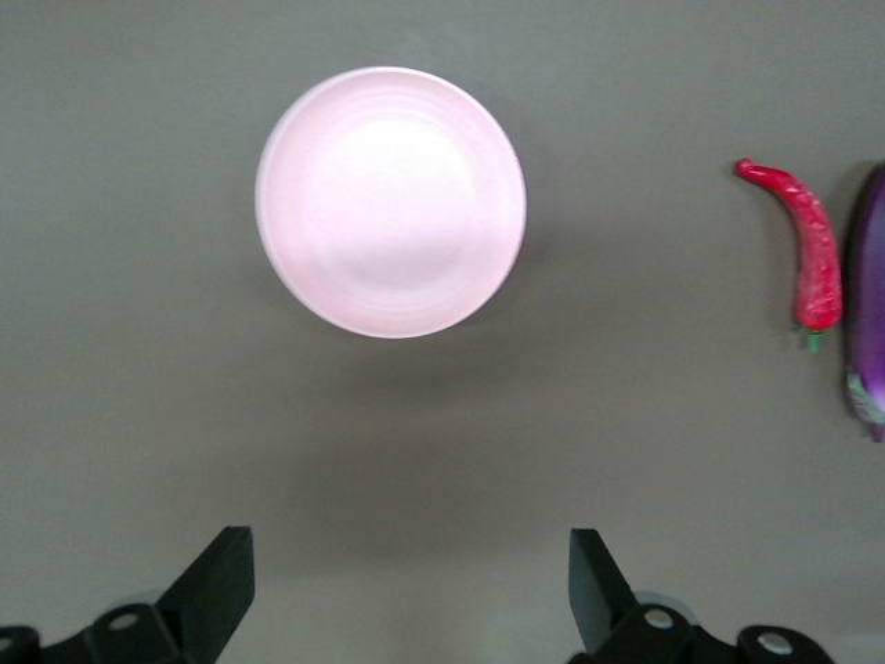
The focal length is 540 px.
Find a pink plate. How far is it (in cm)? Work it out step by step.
Location: (390, 204)
Edge pixels: (255, 202), (526, 202)
Size in pixels = 526 - 255 = 271 px
Real size ≈ 19.9 cm
Distance = focal length · real size / size in pixels = 540 · 19.9 / 271 = 39.7 cm
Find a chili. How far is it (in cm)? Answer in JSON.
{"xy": [805, 248], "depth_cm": 43.0}
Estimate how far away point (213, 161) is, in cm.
40.6
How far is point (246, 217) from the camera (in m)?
0.419
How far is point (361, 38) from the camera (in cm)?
38.3
